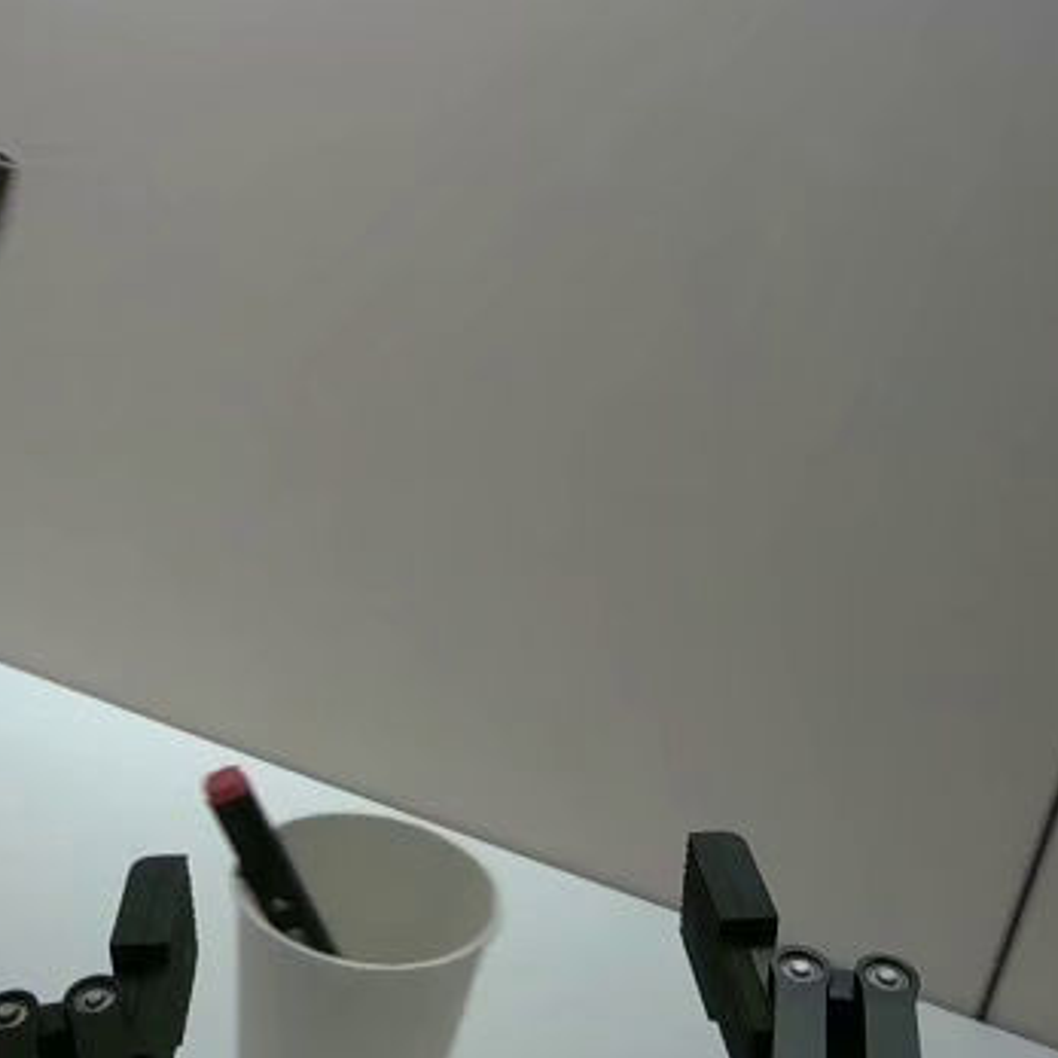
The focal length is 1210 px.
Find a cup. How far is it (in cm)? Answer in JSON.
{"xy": [343, 1032], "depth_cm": 35.8}
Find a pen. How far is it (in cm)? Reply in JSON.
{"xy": [269, 870], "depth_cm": 37.6}
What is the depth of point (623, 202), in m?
0.54
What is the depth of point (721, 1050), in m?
0.51
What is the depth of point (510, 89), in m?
0.54
